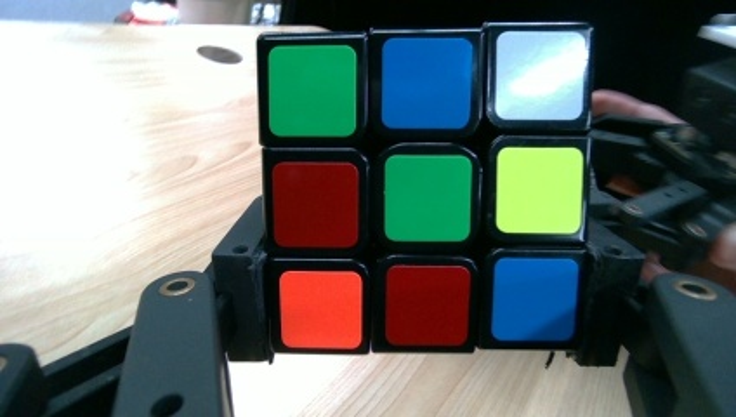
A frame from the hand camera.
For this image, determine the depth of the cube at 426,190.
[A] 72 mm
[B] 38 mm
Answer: A
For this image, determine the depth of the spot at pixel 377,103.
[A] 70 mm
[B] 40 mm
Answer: A
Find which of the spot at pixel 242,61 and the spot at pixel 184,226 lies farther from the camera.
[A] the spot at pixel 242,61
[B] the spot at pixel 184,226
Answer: A
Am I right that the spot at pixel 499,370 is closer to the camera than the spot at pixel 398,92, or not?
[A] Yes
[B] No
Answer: B
